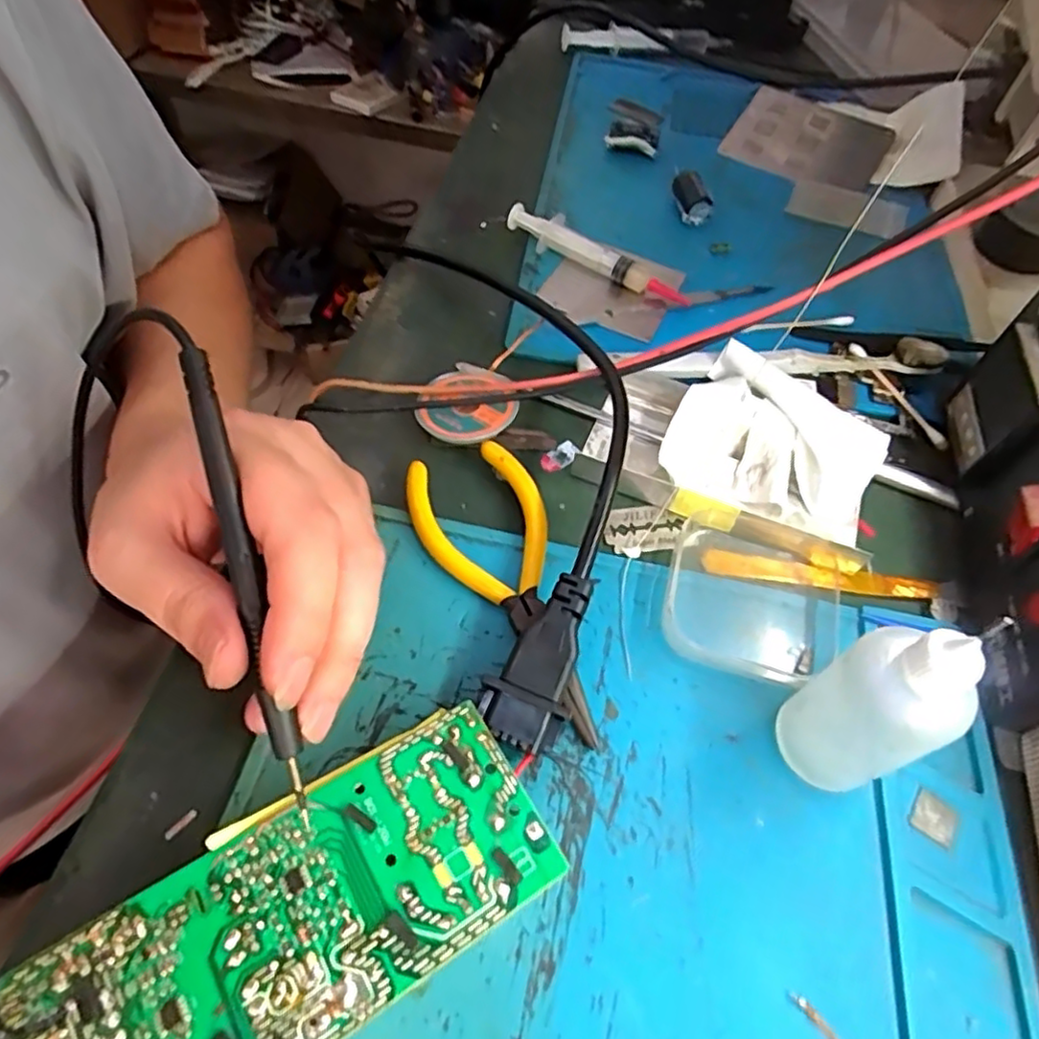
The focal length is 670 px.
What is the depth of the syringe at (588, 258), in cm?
37.4
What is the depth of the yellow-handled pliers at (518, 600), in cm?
25.7
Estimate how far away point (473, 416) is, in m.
0.297
